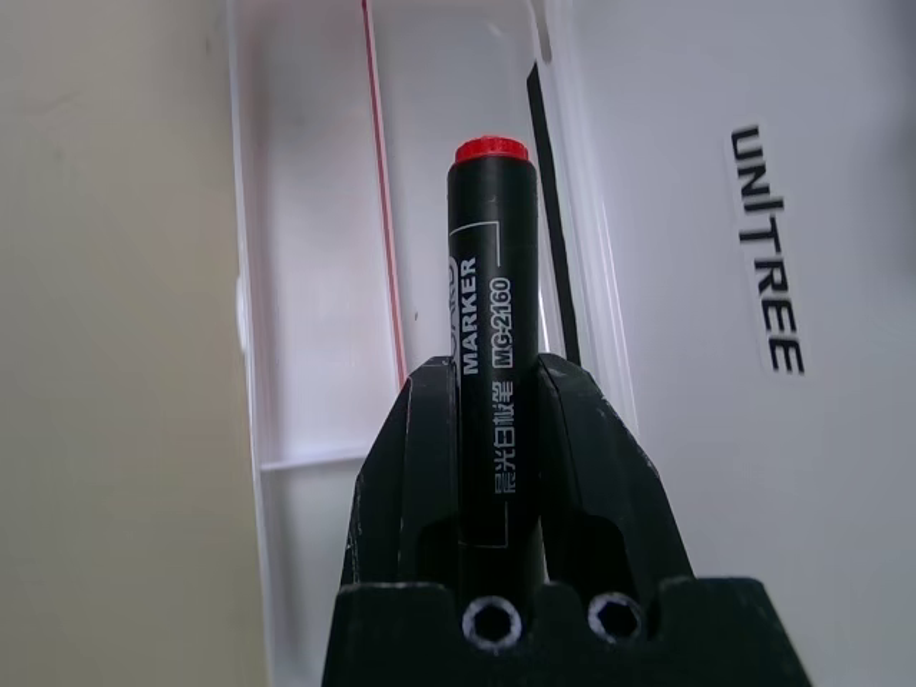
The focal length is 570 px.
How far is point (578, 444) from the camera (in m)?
0.089
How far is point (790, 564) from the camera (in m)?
0.094
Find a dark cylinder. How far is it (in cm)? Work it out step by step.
Pixel: (491, 175)
Edge pixels: (455, 374), (534, 373)
Span in pixels = √((534 - 455)² + (374 - 373)²) = 79 px
True span ≈ 1.5 cm
Depth = focal length × true span / span in pixels = 570 × 1.5 / 79 = 10.8 cm
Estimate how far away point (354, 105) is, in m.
0.151
